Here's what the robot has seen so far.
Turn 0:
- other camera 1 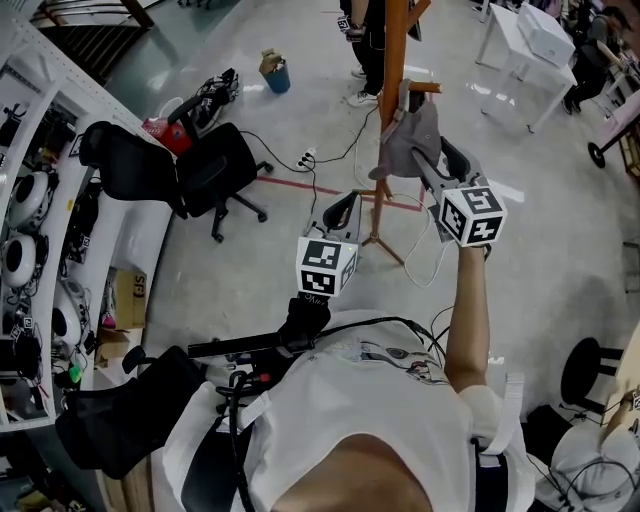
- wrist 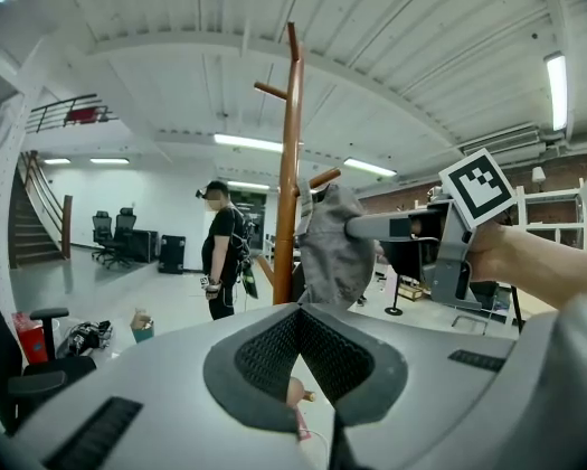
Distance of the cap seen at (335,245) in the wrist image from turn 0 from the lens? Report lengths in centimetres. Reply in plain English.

The z-distance from the camera to the cap seen at (335,245) in the wrist image from turn 0 is 21.0 centimetres.

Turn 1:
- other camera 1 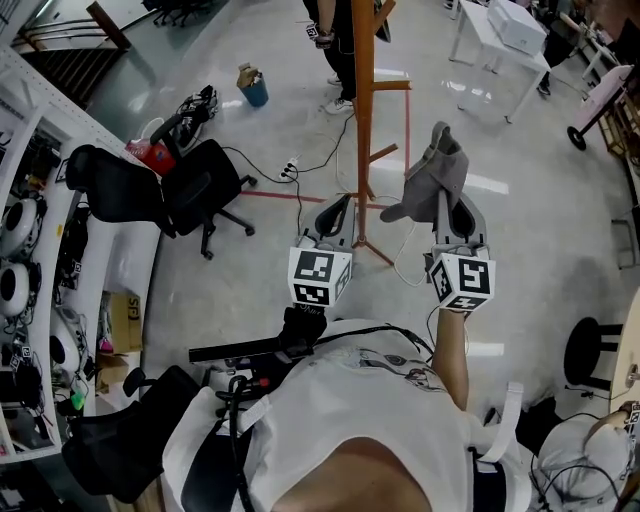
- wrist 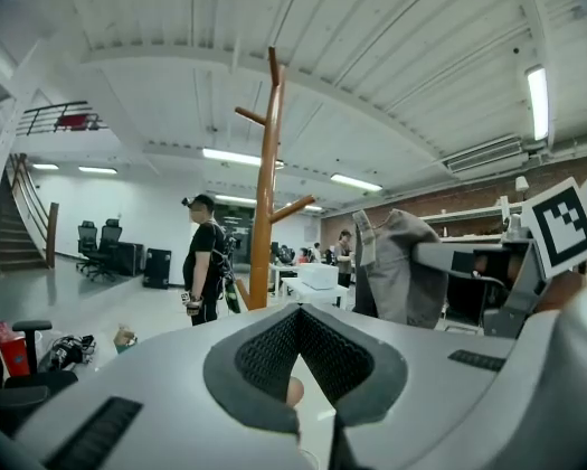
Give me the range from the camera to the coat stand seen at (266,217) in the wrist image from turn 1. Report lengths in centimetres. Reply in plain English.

The coat stand seen at (266,217) in the wrist image from turn 1 has a depth from the camera of 28.8 centimetres.

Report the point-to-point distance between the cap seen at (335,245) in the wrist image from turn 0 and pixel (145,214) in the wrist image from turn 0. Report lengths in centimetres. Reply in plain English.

The straight-line distance between the cap seen at (335,245) in the wrist image from turn 0 and pixel (145,214) in the wrist image from turn 0 is 476.4 centimetres.

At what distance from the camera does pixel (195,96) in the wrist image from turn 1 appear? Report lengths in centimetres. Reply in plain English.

Along the camera's viewing axis, pixel (195,96) in the wrist image from turn 1 is 146.3 centimetres out.

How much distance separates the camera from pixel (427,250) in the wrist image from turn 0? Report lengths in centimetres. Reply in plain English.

The picture puts pixel (427,250) in the wrist image from turn 0 at a depth of 17.8 centimetres.

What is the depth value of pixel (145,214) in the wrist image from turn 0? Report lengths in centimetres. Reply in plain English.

The z-distance from the camera to pixel (145,214) in the wrist image from turn 0 is 330.3 centimetres.

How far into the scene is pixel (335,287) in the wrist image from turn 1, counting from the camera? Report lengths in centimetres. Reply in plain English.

Judging by eye, pixel (335,287) in the wrist image from turn 1 is 192.9 centimetres from the camera.

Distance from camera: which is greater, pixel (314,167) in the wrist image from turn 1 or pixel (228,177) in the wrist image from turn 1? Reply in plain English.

Checking pixel (314,167) in the wrist image from turn 1 against pixel (228,177) in the wrist image from turn 1, the farther from the camera turns out to be pixel (228,177) in the wrist image from turn 1.

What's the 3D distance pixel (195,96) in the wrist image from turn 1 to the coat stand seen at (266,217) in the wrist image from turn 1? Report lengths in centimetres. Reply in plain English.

The coat stand seen at (266,217) in the wrist image from turn 1 lies at a distance from pixel (195,96) in the wrist image from turn 1 of about 226.9 centimetres.

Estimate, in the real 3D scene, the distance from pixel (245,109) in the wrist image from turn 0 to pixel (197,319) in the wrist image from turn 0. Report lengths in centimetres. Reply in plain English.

The distance separating pixel (245,109) in the wrist image from turn 0 and pixel (197,319) in the wrist image from turn 0 is roughly 289.4 centimetres.

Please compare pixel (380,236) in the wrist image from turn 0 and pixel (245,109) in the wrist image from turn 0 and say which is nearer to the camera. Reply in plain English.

Measured from the camera, the closer of pixel (380,236) in the wrist image from turn 0 and pixel (245,109) in the wrist image from turn 0 is pixel (380,236) in the wrist image from turn 0.

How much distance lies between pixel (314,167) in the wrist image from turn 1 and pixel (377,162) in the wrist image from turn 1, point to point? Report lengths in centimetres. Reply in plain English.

The distance separating pixel (314,167) in the wrist image from turn 1 and pixel (377,162) in the wrist image from turn 1 is roughly 124.3 centimetres.

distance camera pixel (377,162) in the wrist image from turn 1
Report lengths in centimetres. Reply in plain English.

The depth of pixel (377,162) in the wrist image from turn 1 is 279.9 centimetres.

